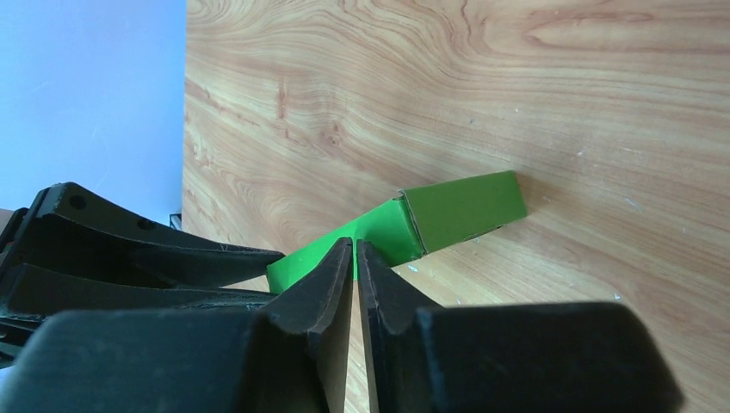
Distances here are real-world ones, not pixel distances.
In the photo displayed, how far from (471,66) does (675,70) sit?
88 mm

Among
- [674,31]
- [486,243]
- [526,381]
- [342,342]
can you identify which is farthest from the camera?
[486,243]

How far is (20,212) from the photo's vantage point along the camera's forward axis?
178 millimetres

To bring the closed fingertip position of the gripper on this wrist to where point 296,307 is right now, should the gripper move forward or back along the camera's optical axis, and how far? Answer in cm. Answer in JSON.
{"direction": "back", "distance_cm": 6.9}

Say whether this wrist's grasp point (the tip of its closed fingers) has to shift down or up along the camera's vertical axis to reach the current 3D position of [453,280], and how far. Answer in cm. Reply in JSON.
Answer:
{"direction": "down", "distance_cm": 2.7}

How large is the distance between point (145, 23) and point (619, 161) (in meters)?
0.65

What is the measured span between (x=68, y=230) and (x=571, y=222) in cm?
23.9

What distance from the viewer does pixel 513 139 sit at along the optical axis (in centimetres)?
18.2

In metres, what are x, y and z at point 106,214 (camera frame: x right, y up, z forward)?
(-0.131, -0.005, 0.188)

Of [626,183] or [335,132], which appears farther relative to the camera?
[335,132]

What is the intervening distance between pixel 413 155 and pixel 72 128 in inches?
22.92

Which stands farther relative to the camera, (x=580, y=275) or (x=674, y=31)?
(x=580, y=275)

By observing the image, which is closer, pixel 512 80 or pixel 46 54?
pixel 512 80

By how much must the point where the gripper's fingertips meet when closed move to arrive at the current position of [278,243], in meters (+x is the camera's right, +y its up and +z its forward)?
(-0.080, -0.022, 0.235)

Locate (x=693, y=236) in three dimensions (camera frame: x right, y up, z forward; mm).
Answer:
(122, -12, 134)

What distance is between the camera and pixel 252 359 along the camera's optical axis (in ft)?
0.11

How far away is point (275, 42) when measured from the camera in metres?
0.35

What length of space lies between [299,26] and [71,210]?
22.9cm

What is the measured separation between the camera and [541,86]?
0.17 m

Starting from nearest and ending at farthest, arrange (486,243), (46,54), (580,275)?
1. (580,275)
2. (486,243)
3. (46,54)

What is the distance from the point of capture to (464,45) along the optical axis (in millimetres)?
198

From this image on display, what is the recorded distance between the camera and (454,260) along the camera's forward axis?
216mm

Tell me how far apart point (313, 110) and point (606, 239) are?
0.23m

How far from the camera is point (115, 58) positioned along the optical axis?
0.56 metres

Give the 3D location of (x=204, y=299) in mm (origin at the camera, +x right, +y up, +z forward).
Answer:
(-81, -50, 191)

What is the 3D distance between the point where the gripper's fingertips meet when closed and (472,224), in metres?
0.05

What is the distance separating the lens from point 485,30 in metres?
0.19
